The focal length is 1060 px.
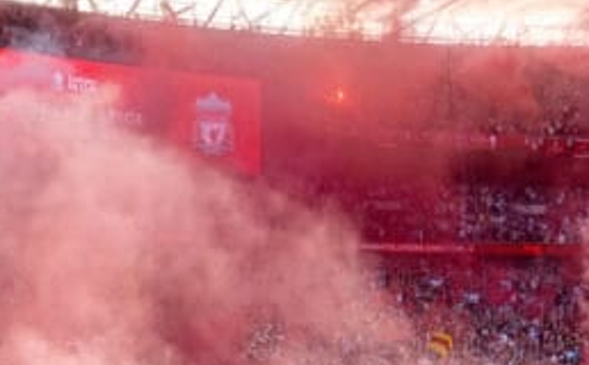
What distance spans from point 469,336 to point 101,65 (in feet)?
45.3

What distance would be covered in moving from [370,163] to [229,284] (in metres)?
9.06

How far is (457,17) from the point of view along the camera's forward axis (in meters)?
32.5

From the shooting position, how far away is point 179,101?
27.1 m

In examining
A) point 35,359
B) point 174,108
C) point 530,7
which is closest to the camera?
point 35,359

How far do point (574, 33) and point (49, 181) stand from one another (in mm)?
19967

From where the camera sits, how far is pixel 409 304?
3294cm

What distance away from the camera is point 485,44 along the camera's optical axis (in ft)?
115

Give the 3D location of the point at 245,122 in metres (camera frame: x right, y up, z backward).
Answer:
(-1.27, 1.60, -28.11)

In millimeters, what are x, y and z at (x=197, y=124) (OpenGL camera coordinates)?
(-2429, 1485, -27155)

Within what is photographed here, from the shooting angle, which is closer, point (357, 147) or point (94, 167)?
point (94, 167)

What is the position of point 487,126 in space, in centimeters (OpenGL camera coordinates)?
(677, 196, -3660)

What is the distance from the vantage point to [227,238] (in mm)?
27010

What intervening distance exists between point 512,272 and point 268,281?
1214 centimetres

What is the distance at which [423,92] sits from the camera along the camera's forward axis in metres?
34.5

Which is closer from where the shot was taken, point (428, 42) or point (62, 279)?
point (62, 279)

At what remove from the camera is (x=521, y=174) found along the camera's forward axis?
38.8 metres

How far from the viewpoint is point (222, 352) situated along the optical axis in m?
26.6

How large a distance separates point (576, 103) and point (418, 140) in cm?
688

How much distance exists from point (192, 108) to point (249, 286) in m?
4.79

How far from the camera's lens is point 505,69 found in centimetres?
3648

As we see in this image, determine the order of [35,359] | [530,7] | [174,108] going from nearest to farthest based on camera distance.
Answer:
[35,359], [174,108], [530,7]

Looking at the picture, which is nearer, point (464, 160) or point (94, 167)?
point (94, 167)
